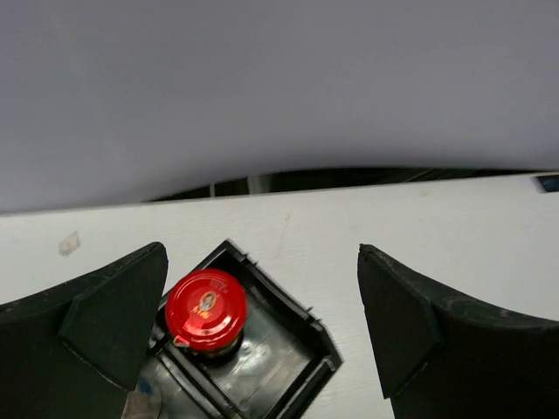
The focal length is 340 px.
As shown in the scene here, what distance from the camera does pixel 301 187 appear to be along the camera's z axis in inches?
21.06

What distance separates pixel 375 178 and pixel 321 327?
0.967 ft

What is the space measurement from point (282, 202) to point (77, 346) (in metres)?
0.421

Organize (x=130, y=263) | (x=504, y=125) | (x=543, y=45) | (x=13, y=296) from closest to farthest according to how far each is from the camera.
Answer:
(x=130, y=263)
(x=543, y=45)
(x=13, y=296)
(x=504, y=125)

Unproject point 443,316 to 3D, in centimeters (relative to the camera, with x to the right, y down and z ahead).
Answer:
(3.7, 2.2, 7.3)

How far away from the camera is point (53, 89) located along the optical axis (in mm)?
328

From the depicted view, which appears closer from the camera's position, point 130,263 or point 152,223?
point 130,263

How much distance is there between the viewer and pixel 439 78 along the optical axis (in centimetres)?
39.5

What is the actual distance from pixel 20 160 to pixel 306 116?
33.9cm

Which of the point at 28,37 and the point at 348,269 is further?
the point at 348,269

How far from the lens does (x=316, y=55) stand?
0.344 metres

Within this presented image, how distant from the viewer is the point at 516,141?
0.521 m

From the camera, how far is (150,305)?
13.1cm

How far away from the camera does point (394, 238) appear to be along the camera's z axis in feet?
1.591

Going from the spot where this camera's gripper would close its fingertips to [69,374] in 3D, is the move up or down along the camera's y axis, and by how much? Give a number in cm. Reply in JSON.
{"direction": "down", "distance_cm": 2.2}

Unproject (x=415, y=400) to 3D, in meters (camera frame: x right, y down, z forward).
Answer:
(0.037, 0.048, 0.088)

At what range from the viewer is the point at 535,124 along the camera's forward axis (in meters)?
0.488

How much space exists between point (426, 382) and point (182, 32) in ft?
1.052

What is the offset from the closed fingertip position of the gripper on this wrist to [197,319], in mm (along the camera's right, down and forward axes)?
(-55, 69, 124)

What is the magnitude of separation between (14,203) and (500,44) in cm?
61.4

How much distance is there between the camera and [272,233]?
47.2 cm

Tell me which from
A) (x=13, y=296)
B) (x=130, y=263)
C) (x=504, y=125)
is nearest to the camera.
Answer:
(x=130, y=263)

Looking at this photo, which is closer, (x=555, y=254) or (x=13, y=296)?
(x=13, y=296)

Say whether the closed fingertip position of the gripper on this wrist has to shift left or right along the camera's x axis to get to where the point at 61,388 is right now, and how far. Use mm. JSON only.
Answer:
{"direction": "left", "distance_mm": 43}

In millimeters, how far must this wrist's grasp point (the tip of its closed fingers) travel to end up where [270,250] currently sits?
312

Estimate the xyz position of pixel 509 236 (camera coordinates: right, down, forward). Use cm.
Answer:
(35.3, 3.5, 50.5)

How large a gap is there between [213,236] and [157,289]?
32.4 cm
